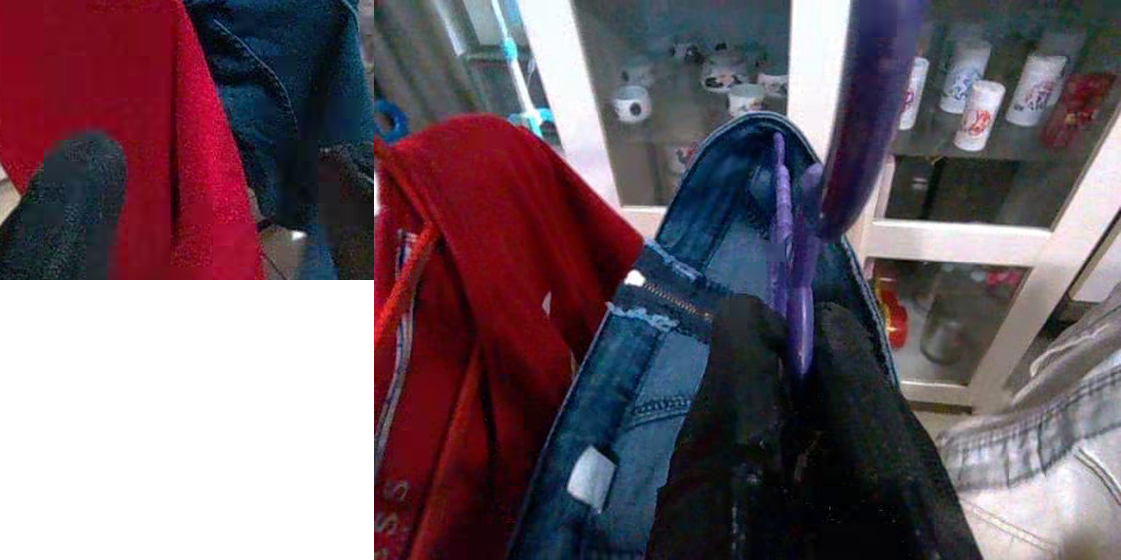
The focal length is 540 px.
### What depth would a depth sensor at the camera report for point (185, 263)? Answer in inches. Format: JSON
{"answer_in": 16}

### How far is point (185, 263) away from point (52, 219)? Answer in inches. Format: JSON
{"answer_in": 14}

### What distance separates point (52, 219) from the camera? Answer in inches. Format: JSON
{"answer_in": 3}

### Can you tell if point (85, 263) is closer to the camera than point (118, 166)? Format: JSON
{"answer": true}

